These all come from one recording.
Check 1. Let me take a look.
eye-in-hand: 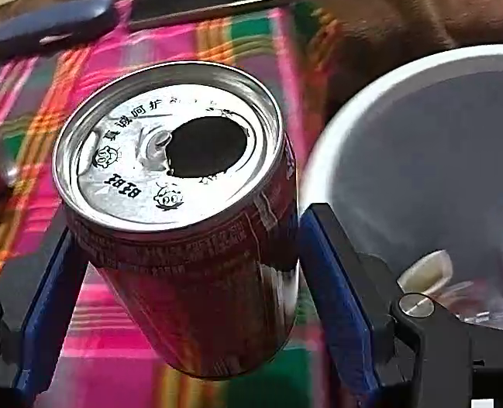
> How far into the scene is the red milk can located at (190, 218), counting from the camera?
0.083 m
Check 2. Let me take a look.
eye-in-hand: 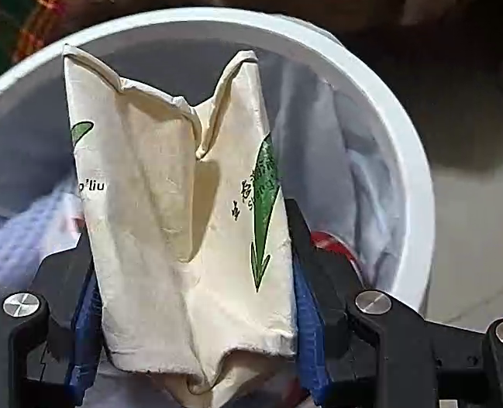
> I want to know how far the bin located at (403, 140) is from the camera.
0.187 m
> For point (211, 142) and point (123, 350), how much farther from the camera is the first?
0.032 m
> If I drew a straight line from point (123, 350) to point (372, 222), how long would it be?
0.155 m
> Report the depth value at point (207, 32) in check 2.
0.247 m
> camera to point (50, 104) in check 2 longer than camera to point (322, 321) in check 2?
yes
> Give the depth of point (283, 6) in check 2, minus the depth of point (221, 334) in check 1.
0.435 m
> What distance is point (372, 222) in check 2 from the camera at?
0.216 m
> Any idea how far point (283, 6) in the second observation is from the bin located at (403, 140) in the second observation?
0.424 m
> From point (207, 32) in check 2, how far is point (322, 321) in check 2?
0.204 m
